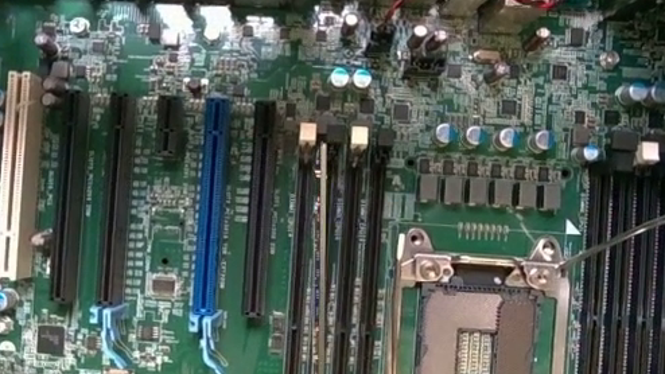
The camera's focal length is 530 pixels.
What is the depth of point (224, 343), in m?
0.23
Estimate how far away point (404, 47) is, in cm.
22.8
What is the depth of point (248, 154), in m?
0.23
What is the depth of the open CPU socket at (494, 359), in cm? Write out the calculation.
Real span ≈ 7.6 cm
Edge pixels: (386, 353), (564, 363)
Apparent span = √((564 - 386)² + (363 - 353)²) = 178 px
Distance from the camera = focal length · real span / apparent span = 530 · 7.6 / 178 = 22.6 cm
